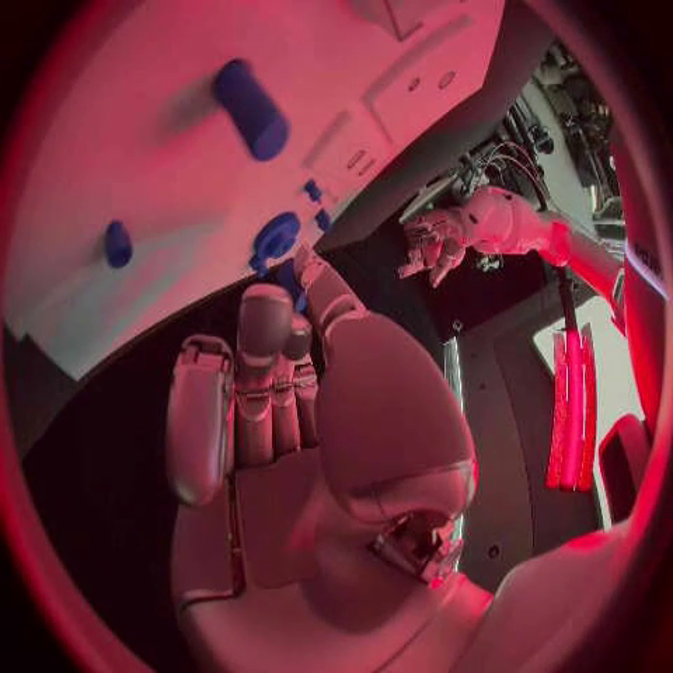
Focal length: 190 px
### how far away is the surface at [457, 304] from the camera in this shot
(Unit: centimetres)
About 239.3 centimetres.

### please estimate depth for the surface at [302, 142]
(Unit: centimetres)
About 11.2 centimetres.

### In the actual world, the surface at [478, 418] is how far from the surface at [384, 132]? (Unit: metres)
About 2.477 metres.

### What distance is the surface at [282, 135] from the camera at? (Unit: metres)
About 0.092 metres.

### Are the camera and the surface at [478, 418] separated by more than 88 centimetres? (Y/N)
Y.

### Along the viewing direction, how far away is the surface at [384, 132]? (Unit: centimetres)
About 14.9 centimetres.

